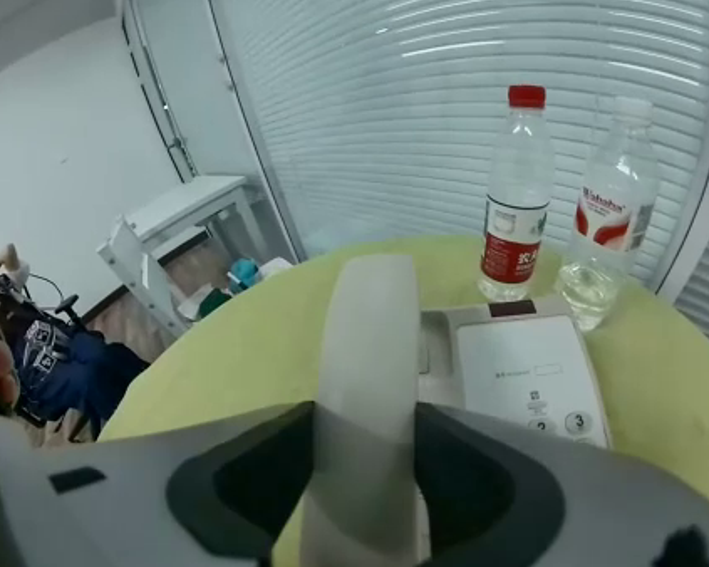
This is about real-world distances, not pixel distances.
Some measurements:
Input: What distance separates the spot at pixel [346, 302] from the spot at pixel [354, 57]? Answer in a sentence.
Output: distance from the spot at pixel [346, 302] to the spot at pixel [354, 57] is roughly 52.3cm
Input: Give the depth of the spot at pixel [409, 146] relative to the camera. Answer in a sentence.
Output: From the lens, the spot at pixel [409, 146] is about 44.9cm away.
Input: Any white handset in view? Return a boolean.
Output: true
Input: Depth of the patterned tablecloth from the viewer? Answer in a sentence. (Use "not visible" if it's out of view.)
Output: not visible
